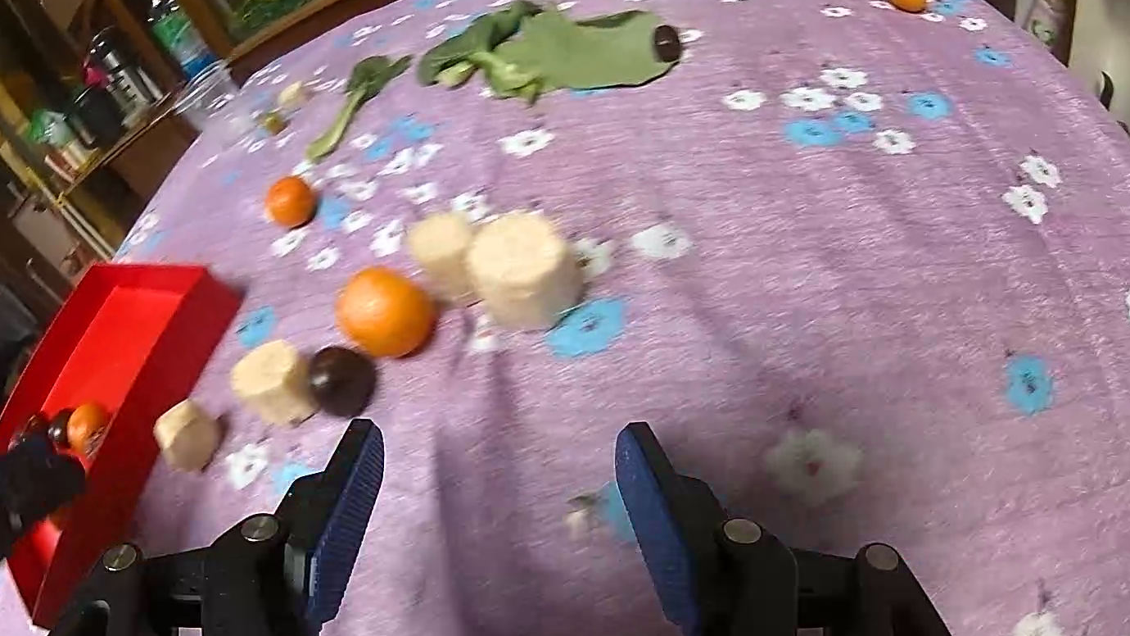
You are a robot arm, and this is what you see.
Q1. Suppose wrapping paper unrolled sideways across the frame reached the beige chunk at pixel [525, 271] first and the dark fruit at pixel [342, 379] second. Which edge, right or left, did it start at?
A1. right

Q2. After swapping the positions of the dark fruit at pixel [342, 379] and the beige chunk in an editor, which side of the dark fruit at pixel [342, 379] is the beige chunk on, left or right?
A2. left

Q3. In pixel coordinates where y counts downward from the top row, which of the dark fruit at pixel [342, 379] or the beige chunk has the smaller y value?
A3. the beige chunk

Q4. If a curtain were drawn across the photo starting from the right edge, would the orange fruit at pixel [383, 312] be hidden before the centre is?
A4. no

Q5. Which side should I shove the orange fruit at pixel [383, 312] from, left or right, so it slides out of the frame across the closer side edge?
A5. right

